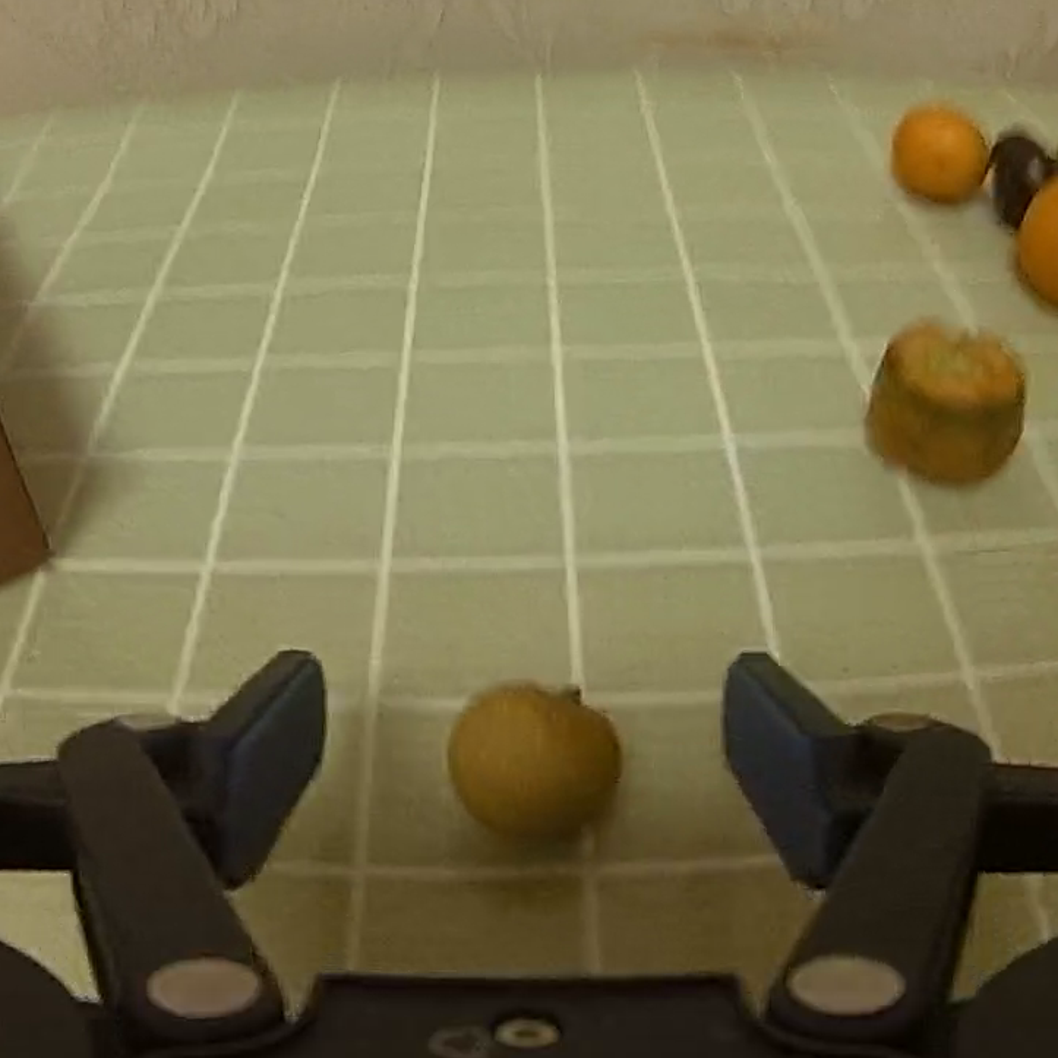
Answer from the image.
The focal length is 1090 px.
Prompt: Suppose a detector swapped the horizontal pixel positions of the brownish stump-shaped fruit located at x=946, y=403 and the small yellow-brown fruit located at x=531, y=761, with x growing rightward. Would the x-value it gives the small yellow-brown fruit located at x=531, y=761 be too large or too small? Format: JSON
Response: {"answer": "too large"}

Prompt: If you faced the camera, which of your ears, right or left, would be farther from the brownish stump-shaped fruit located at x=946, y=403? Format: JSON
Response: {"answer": "right"}

